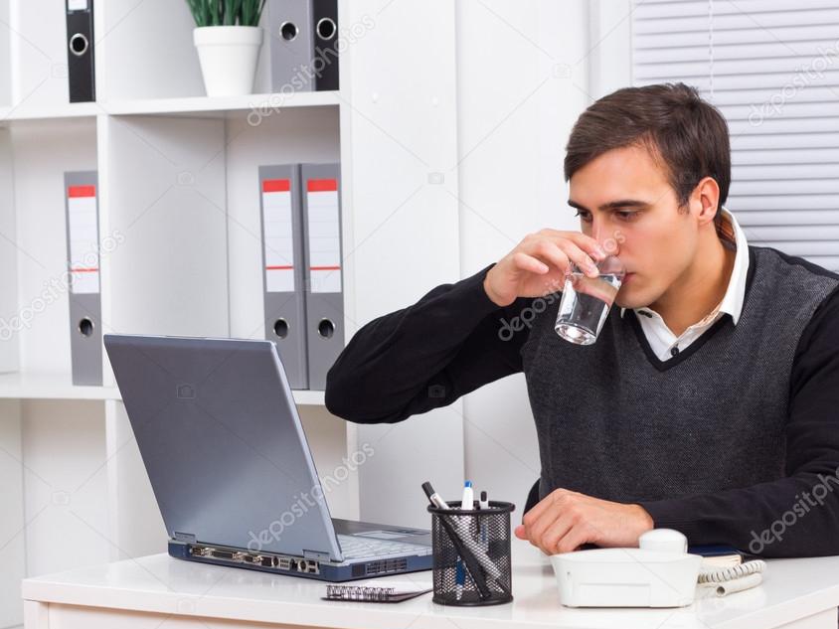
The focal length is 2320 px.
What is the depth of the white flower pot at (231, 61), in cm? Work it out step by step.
Edges: (227, 25), (227, 97)
Real size across the line of sight ≈ 14.1 cm
Apparent size = 97 − 25 = 72 px
Depth = focal length × real size / apparent size = 2320 × 14.1 / 72 = 454.3 cm
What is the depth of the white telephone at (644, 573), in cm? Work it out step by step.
Edges: (565, 606), (762, 561)
Real size across the line of sight ≈ 21.1 cm
Apparent size = √((762 − 565)² + (606 − 561)²) = 202 px
Depth = focal length × real size / apparent size = 2320 × 21.1 / 202 = 242.3 cm
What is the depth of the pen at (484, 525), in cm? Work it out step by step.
Edges: (486, 490), (486, 546)
Real size across the line of sight ≈ 6.1 cm
Apparent size = 546 − 490 = 56 px
Depth = focal length × real size / apparent size = 2320 × 6.1 / 56 = 252.7 cm
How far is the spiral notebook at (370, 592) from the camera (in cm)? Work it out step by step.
Edges: (325, 589), (431, 592)
Real size across the line of sight ≈ 11.8 cm
Apparent size = √((431 − 325)² + (592 − 589)²) = 106 px
Depth = focal length × real size / apparent size = 2320 × 11.8 / 106 = 258.3 cm
